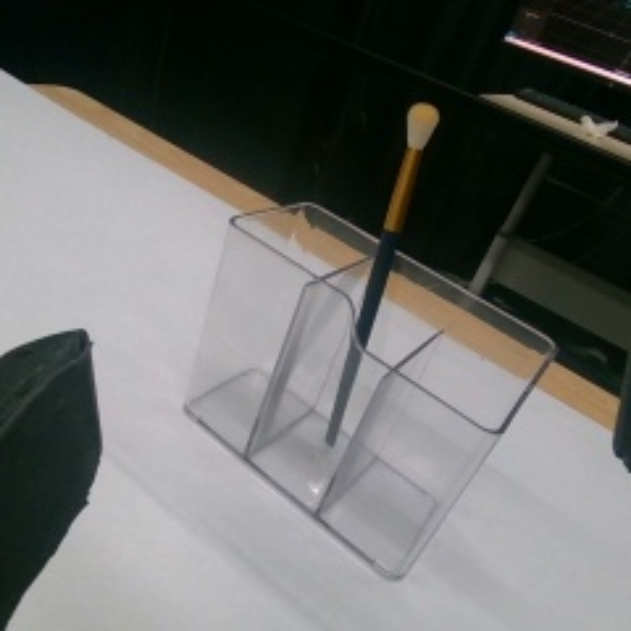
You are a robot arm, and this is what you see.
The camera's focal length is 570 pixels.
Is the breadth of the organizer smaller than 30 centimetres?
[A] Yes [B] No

A

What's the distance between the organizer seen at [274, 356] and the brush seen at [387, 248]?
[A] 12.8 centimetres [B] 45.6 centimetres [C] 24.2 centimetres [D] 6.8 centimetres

D

